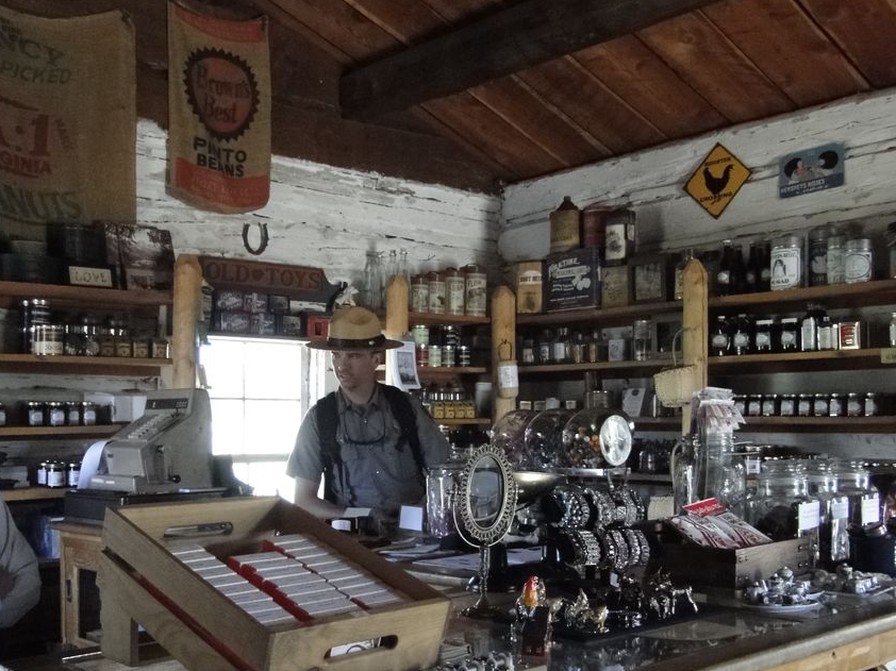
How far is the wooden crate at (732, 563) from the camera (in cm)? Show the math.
Opposite edges: (653, 562), (811, 558)
True span ≈ 35.1 cm
Span in the image = √((811 - 653)² + (562 - 558)²) = 158 px
Focal length ≈ 980 px
Depth = focal length × true span / span in the image = 980 × 35.1 / 158 = 217.7 cm
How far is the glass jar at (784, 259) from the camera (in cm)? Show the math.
Opposite edges: (786, 235), (786, 290)
True span ≈ 28.0 cm
Span in the image = 290 - 235 = 55 px
Depth = focal length × true span / span in the image = 980 × 28.0 / 55 = 498.9 cm
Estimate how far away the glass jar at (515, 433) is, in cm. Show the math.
Opposite edges: (517, 407), (517, 467)
True span ≈ 15.1 cm
Span in the image = 467 - 407 = 60 px
Depth = focal length × true span / span in the image = 980 × 15.1 / 60 = 246.6 cm
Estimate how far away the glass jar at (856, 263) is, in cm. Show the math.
Opposite edges: (858, 237), (858, 282)
True span ≈ 22.1 cm
Span in the image = 282 - 237 = 45 px
Depth = focal length × true span / span in the image = 980 × 22.1 / 45 = 481.3 cm
